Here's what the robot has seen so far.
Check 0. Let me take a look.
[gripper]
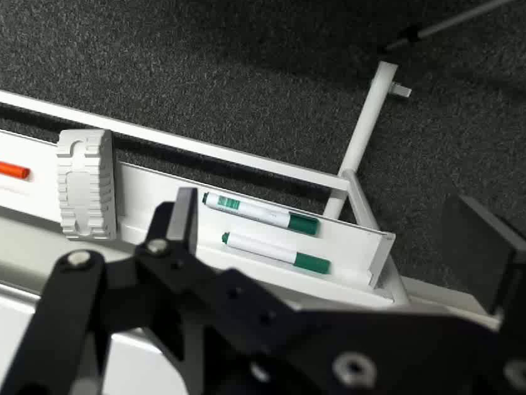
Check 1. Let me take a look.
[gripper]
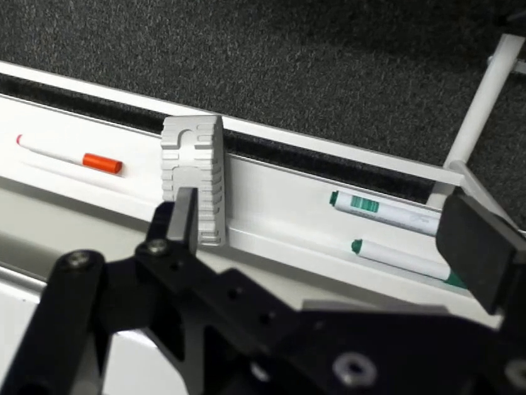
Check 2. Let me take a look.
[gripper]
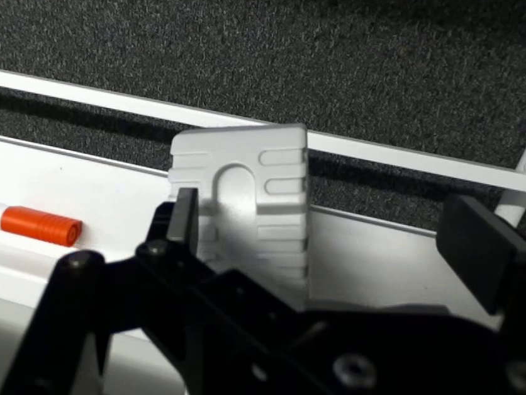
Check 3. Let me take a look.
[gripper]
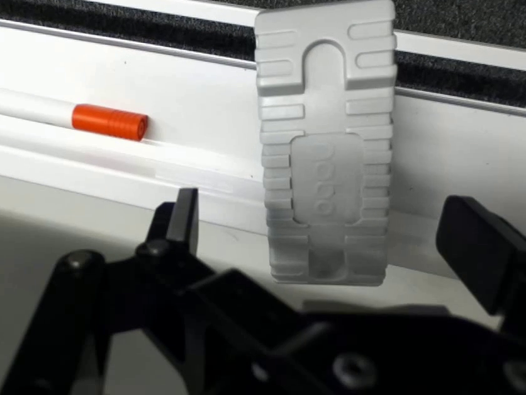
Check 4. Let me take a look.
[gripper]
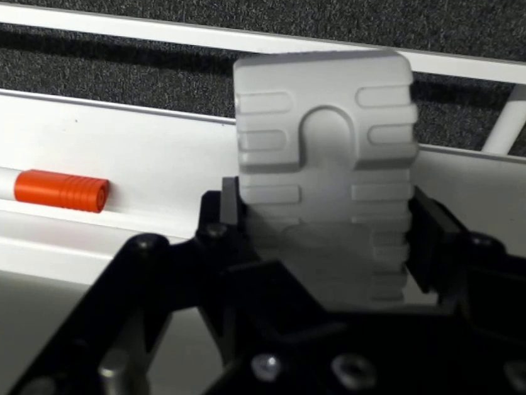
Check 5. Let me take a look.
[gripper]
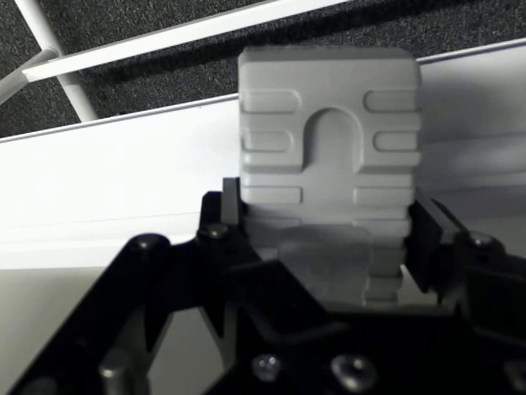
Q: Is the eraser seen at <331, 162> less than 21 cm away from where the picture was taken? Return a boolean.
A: true
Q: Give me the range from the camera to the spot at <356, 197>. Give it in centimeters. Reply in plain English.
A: 15.4 cm, roughly.
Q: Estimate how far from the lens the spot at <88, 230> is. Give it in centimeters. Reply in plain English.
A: Its depth is about 29.4 cm.
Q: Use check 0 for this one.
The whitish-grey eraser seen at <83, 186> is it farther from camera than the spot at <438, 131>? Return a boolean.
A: false
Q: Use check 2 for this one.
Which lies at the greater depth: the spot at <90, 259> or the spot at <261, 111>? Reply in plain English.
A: The spot at <261, 111> is further.
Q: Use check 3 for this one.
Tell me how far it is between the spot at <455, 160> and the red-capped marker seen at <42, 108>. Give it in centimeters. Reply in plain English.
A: roughly 24.1 cm
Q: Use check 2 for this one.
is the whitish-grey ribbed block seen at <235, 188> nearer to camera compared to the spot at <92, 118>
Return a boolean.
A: true
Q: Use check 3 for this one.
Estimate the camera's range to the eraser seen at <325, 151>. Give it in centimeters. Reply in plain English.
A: 18.1 cm, roughly.
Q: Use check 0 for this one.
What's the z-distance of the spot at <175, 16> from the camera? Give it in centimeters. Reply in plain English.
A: 109.3 cm, roughly.
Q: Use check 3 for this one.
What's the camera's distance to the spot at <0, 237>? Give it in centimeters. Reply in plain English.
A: 58.4 cm, roughly.
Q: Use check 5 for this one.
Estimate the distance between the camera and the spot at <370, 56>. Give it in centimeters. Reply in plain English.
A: That's 14.5 cm.
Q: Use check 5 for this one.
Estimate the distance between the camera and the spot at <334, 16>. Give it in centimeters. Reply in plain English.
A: It's 82.2 cm away.
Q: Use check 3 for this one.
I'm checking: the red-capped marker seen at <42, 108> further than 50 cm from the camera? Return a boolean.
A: false
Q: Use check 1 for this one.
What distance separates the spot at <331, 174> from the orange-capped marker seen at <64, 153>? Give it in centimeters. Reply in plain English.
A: Best guess: 77.6 cm.
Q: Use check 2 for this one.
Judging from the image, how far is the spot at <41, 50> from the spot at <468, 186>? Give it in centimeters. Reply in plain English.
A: Somewhere around 92.3 cm.
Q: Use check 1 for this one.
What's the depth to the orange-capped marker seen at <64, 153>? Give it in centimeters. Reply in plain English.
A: 49.0 cm from the camera.
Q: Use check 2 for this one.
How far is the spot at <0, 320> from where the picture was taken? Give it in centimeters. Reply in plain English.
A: About 57.4 cm from the camera.
